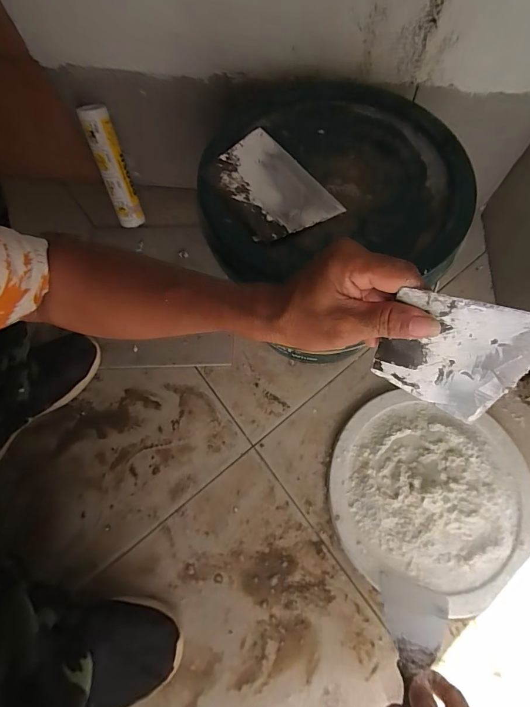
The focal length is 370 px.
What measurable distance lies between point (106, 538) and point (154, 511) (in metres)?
0.076

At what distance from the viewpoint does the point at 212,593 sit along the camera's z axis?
1.911 feet

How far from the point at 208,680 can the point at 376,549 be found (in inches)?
10.95

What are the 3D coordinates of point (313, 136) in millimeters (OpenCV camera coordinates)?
(61, -267, 416)

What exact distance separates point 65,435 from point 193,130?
585 mm

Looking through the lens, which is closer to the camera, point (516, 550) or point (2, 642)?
point (2, 642)

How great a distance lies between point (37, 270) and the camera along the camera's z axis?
0.315 m

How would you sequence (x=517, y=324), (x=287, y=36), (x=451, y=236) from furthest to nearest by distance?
(x=287, y=36)
(x=451, y=236)
(x=517, y=324)

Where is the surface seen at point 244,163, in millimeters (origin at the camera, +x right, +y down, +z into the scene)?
(-21, -217, 393)

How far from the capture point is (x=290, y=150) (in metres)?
0.407

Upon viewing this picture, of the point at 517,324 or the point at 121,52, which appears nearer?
the point at 517,324

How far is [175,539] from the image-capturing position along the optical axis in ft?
1.985

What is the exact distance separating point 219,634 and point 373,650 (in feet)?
0.694

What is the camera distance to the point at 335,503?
0.585m

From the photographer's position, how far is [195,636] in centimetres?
56.8

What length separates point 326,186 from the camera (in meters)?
0.391

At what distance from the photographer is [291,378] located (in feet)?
2.184

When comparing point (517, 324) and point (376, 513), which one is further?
point (376, 513)

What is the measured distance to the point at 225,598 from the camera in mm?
579

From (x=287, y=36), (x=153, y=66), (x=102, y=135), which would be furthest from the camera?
(x=102, y=135)

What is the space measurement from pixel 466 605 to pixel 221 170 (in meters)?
0.650

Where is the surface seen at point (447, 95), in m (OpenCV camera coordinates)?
(0.289, -0.409, 0.517)

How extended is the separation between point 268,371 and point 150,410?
21.3 cm
